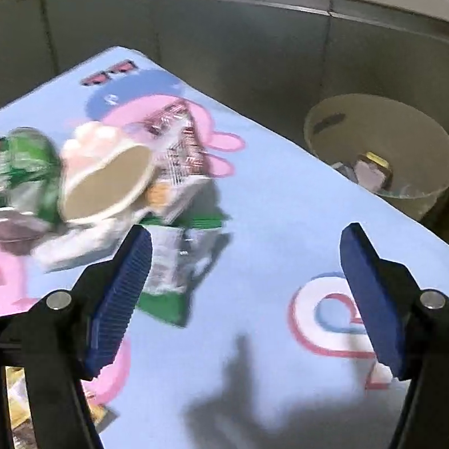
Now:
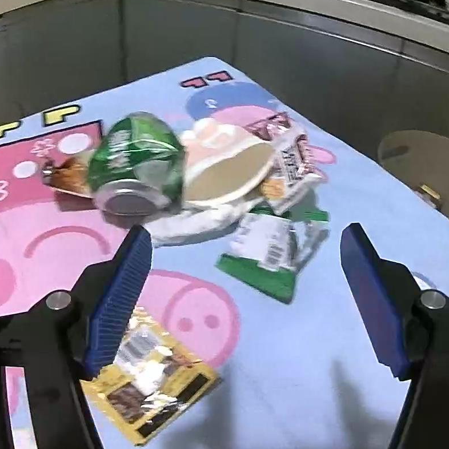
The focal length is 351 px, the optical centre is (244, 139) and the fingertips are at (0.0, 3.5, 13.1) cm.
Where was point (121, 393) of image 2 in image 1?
[22, 429]
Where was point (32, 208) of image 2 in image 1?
out of view
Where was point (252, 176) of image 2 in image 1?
[133, 183]
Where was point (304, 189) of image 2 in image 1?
[190, 193]
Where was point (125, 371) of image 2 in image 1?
[24, 407]
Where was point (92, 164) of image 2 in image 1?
out of view
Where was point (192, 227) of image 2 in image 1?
[74, 249]
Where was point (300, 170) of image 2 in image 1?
[184, 170]
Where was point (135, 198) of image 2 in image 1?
[12, 226]
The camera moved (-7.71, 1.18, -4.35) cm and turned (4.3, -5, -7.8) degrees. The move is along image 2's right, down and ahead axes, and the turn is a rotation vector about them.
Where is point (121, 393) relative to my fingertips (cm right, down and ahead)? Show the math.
In image 1: (22, 429)
Lens distortion: too large to triangulate
Depth ≈ 17.8 cm
Right of the camera ≈ -8.2 cm
Down from the camera ≈ 16.9 cm
Offset = (right, down, depth) − fingertips = (-8.2, 16.9, 17.8) − (0.0, 3.5, 13.1) = (-8.2, 13.4, 4.7) cm
Between the fingers? no
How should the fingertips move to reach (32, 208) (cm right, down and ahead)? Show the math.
In image 1: out of view, so can't triangulate
Depth ≈ 29.3 cm
Right of the camera ≈ -20.7 cm
Down from the camera ≈ 6.7 cm
Offset = (right, down, depth) − fingertips = (-20.7, 6.7, 29.3) − (0.0, 3.5, 13.1) = (-20.7, 3.2, 16.2) cm
Between the fingers? no
